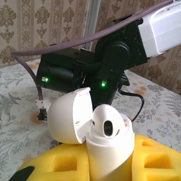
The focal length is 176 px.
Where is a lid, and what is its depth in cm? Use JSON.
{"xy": [70, 115], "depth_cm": 6.7}
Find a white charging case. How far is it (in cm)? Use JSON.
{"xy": [110, 153], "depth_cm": 6.6}
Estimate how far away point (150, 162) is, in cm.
7.0
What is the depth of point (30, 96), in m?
0.501
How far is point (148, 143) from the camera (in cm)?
7.9
